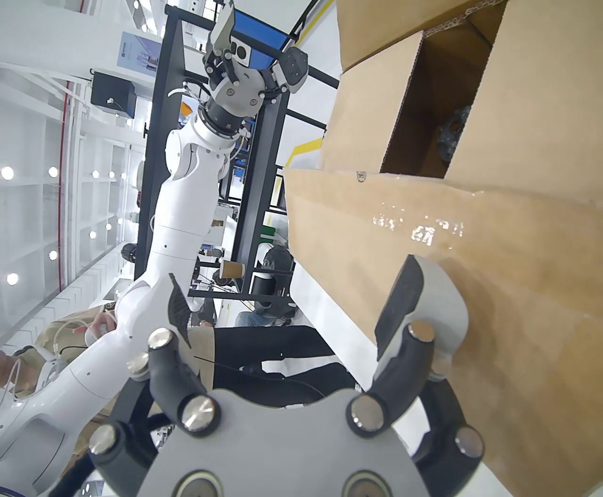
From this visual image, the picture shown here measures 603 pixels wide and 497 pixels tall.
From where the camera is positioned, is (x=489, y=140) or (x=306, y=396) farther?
(x=306, y=396)

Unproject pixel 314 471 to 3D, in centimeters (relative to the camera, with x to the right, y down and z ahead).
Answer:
(0.4, 4.7, 4.6)

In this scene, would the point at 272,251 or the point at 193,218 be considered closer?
the point at 193,218

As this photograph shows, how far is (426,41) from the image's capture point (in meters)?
0.156

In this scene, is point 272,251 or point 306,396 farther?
point 272,251

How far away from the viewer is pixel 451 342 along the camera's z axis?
3.04 inches

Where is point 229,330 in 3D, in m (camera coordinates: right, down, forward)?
(-0.278, 0.334, 0.917)

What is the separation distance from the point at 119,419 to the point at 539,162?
0.603 feet

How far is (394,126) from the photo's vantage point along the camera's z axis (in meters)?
0.172

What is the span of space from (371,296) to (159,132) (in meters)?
0.711

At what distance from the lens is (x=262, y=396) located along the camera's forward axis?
2.741 feet

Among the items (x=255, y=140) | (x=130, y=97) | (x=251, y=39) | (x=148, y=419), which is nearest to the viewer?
(x=148, y=419)

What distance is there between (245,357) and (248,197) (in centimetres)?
63.0

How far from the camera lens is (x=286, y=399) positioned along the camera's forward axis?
87.6cm

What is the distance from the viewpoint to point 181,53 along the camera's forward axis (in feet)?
2.091

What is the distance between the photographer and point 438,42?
15.3 cm

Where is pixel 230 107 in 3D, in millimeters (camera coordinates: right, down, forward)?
(-98, -204, 316)

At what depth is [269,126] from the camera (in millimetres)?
730

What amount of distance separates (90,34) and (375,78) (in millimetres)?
3981

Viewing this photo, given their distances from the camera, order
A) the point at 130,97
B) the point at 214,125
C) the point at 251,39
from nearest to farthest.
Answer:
the point at 214,125
the point at 251,39
the point at 130,97

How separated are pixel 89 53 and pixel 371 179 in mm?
3996

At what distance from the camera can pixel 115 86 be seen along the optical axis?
8.202 feet

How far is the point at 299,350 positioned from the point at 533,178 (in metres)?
1.052
